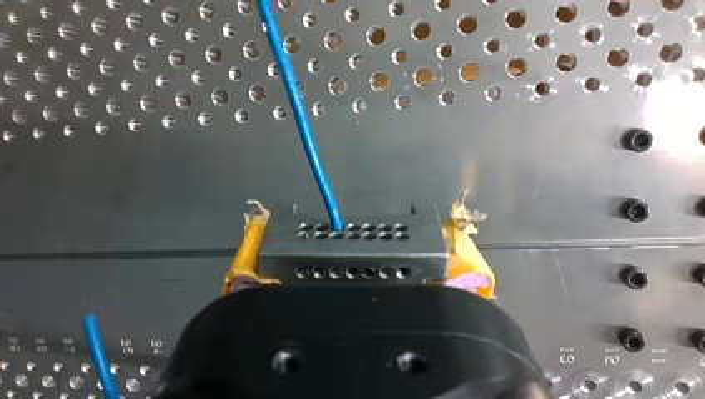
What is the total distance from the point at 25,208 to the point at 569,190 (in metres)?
0.29

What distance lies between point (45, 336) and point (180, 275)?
104 millimetres

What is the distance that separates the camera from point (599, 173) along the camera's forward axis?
0.22 meters

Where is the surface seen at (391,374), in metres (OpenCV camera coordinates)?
(0.006, 0.024, 0.070)

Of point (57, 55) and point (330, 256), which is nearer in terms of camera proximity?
point (330, 256)

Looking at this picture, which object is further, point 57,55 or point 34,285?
point 34,285

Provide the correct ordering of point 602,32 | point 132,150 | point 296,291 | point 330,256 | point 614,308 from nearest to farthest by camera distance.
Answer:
point 296,291, point 330,256, point 602,32, point 614,308, point 132,150

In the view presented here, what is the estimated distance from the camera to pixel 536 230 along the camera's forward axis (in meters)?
0.23

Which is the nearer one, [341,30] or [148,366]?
[341,30]

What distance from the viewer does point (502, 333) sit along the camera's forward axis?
0.08 meters

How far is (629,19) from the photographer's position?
204 millimetres

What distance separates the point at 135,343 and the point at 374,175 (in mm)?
173

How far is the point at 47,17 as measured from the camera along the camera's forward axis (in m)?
0.26

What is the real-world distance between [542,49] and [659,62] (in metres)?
0.05

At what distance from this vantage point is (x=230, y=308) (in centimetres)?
8.2

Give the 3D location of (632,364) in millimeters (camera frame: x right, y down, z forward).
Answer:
(131, 74, 232)

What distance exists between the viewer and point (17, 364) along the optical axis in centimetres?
31.2

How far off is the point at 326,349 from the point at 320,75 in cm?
18.1

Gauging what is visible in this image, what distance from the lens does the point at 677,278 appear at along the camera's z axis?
22.1cm

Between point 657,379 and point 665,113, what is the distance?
0.12 metres

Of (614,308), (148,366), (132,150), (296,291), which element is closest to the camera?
(296,291)

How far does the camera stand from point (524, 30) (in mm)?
213

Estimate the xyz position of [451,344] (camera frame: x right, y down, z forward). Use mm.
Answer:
(15, 21, 74)
